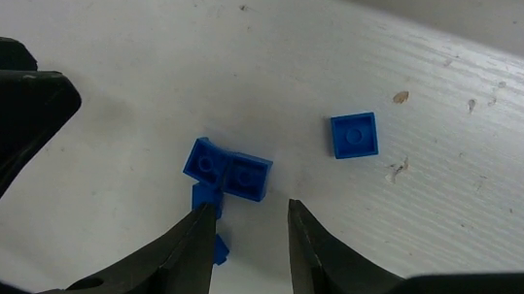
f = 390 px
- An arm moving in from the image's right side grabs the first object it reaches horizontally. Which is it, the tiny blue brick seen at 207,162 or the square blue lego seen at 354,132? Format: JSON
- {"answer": "the square blue lego"}
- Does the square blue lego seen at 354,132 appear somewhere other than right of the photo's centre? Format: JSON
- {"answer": "no"}
